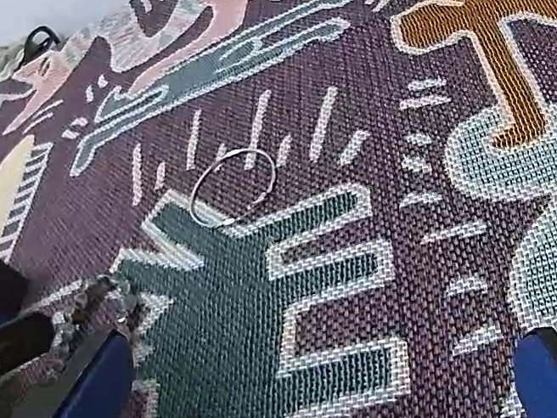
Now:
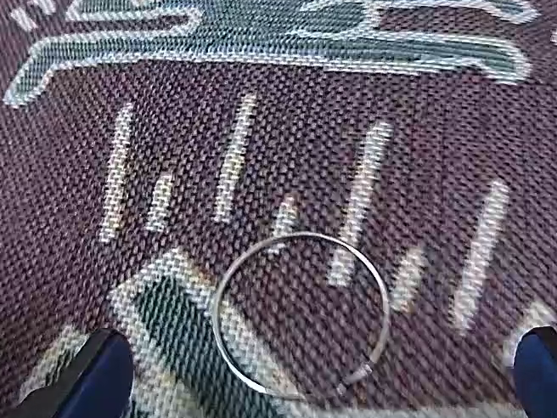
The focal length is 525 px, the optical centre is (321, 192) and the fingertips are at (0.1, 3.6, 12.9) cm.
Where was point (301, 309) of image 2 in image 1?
[232, 186]
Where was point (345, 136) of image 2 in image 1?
[247, 106]
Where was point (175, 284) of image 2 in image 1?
[171, 204]
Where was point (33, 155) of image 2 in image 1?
[93, 189]
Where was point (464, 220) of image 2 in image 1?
[312, 113]
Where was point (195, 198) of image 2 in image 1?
[176, 165]
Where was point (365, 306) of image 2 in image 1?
[263, 171]
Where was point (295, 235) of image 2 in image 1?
[226, 157]
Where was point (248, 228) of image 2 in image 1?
[203, 166]
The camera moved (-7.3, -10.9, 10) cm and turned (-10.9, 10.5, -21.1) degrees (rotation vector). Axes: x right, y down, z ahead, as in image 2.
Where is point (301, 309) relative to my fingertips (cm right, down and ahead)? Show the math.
Match in image 1: (232, 186)
Lens distortion: small
Corrected for the turn = (232, 186) rotated by (10.9, -10.5, 21.1) degrees = (155, 31)
Parallax in y = 31 − 309 = -278 px
Pixels from centre = 31 − 192 = -161 px
Depth = (focal length × move down − pixels from centre × move ahead) / parallax = (525 × (-10.9) − (-161) × 10) / (-278) = (-5722.5 − (-1610)) / (-278) = -4112.5 / (-278) = 14.8 cm
Right of the camera = (x − centre x) × depth / focal length = (301 − 321) × 14.8 / 525 = -0.6 cm
Down from the camera = (y − centre y) × depth / focal length = (309 − 192) × 14.8 / 525 = 3.3 cm
From the fingertips = (right, down, depth) − fingertips = (-0.6, 3.3, 14.8) − (0.1, 3.6, 12.9) = (-0.7, -0.3, 1.9) cm
Between the fingers? no
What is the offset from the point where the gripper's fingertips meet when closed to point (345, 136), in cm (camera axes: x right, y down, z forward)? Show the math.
Match in image 1: (247, 106)
Lens distortion: small
Corrected for the turn = (247, 106) rotated by (10.9, -10.5, 21.1) degrees = (200, -47)
Parallax in y = -47 − 136 = -183 px
Pixels from centre = -47 − 192 = -239 px
Depth = (focal length × move down − pixels from centre × move ahead) / parallax = (525 × (-10.9) − (-239) × 10) / (-183) = (-5722.5 − (-2390)) / (-183) = -3332.5 / (-183) = 18.2 cm
Right of the camera = (x − centre x) × depth / focal length = (345 − 321) × 18.2 / 525 = 0.8 cm
Down from the camera = (y − centre y) × depth / focal length = (136 − 192) × 18.2 / 525 = -1.9 cm
From the fingertips = (right, down, depth) − fingertips = (0.8, -1.9, 18.2) − (0.1, 3.6, 12.9) = (0.7, -5.5, 5.3) cm
Between the fingers? no
